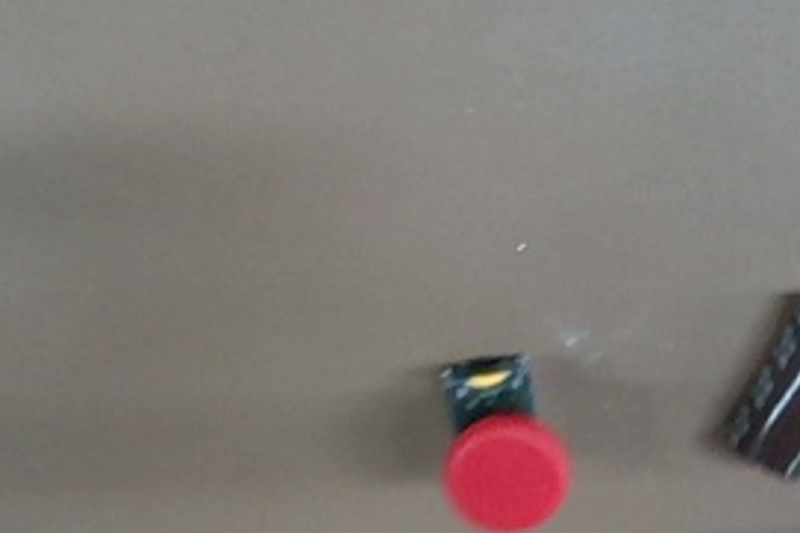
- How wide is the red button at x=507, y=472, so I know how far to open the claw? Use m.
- 0.038 meters
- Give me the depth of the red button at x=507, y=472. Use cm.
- 34.9 centimeters
